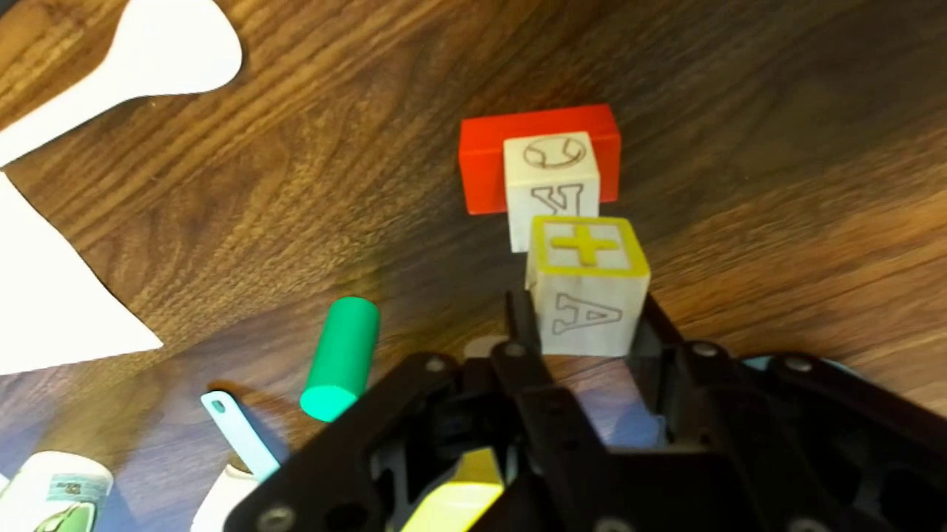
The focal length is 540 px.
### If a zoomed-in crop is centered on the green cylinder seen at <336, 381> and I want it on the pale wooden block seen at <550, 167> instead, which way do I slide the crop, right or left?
right

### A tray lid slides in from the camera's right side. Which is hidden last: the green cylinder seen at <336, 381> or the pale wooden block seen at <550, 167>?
the green cylinder

